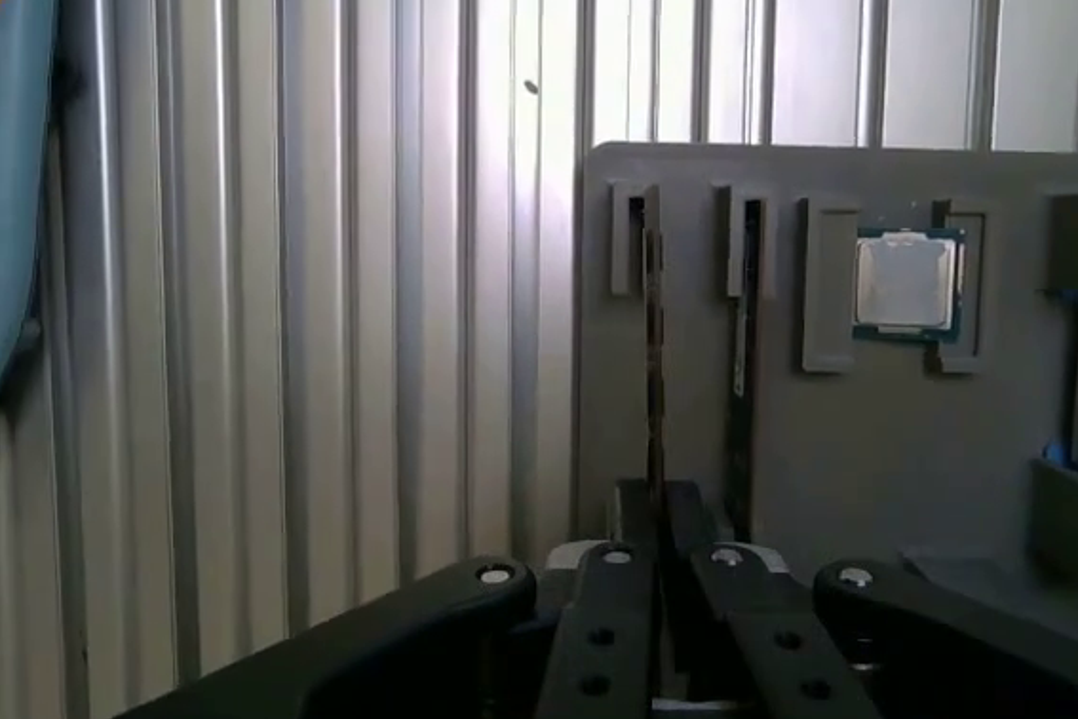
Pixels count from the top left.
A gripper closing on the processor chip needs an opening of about 3.3 centimetres.
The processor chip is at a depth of 24.8 centimetres.
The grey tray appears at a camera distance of 26.2 centimetres.
